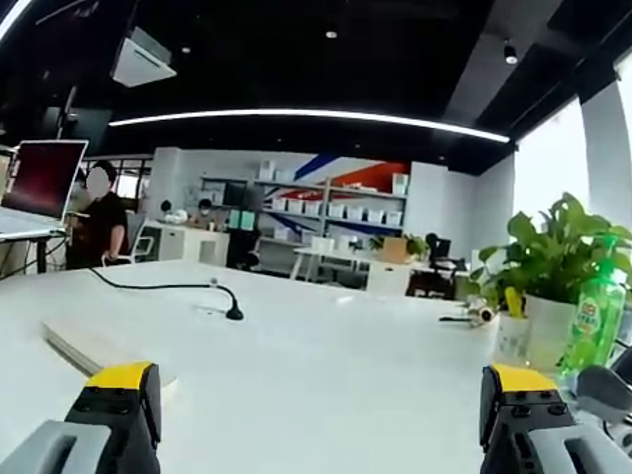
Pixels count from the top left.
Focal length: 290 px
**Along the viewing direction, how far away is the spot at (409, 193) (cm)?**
503.7cm

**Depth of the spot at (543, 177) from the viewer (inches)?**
107.9in

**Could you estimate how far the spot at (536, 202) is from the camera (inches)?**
113.7in

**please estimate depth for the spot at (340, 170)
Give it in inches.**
214.3in

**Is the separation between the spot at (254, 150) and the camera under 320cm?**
no

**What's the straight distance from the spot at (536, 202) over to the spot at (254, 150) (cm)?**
499.4cm

